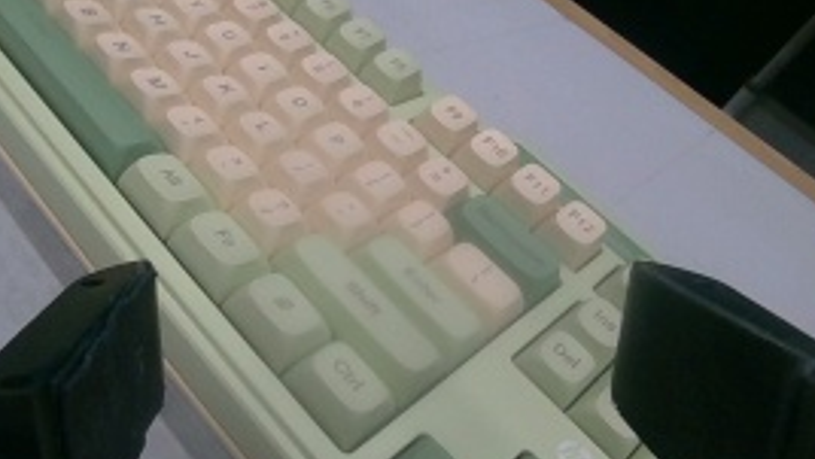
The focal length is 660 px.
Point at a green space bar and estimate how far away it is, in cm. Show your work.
Position in the image: (65, 77)
Endpoints: (17, 64), (59, 29)
Apparent size = √((59 − 17)² + (64 − 29)²) = 55 px
Actual size ≈ 1.7 cm
Distance = focal length × actual size / apparent size = 660 × 1.7 / 55 = 20.4 cm
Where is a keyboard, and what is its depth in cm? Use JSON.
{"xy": [235, 141], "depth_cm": 19.6}
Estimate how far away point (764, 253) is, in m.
0.32
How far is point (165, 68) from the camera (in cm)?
20.7
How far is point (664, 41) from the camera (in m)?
1.60
